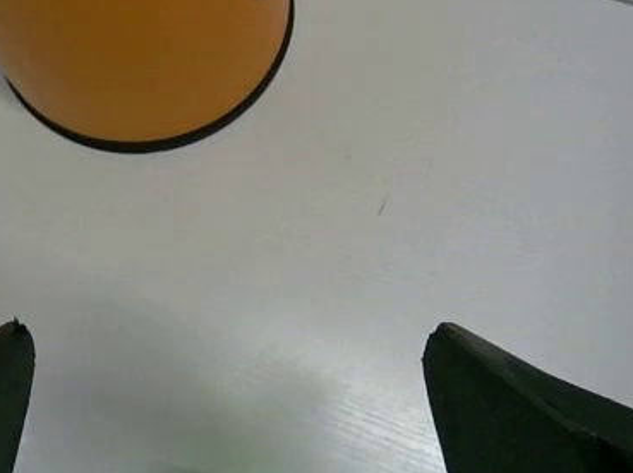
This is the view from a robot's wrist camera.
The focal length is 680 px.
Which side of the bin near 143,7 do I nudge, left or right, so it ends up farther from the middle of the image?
right
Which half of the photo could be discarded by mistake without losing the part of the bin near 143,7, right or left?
right
